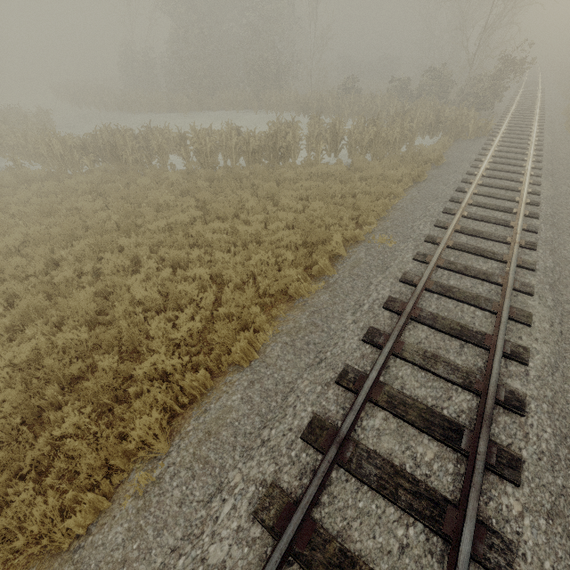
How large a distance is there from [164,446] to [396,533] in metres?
3.16

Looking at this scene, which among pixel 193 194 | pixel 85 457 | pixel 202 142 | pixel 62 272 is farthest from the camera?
pixel 202 142

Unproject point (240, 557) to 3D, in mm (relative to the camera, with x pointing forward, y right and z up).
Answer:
(3064, -474, -2935)

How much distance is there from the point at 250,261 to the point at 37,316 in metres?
5.08

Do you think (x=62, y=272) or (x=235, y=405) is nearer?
(x=235, y=405)

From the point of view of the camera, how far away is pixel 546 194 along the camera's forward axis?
9.96 meters

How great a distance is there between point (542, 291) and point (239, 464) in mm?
6983

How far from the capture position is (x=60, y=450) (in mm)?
4363

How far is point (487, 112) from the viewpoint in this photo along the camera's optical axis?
20.9 meters

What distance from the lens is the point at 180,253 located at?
8180 mm

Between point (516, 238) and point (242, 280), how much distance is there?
7.21 metres

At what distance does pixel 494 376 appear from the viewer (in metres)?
4.38

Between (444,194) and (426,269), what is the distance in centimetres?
511

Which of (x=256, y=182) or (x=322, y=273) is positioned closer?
(x=322, y=273)

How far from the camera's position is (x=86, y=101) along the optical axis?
103ft

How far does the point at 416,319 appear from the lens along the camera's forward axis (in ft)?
18.2

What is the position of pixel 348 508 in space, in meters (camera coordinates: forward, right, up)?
(3.37, 0.75, -2.64)

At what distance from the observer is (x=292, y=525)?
308 centimetres

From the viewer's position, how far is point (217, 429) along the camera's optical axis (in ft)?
13.9

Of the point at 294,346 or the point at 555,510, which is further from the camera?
the point at 294,346

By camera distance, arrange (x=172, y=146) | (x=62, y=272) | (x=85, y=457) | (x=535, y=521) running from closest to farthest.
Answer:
(x=535, y=521)
(x=85, y=457)
(x=62, y=272)
(x=172, y=146)
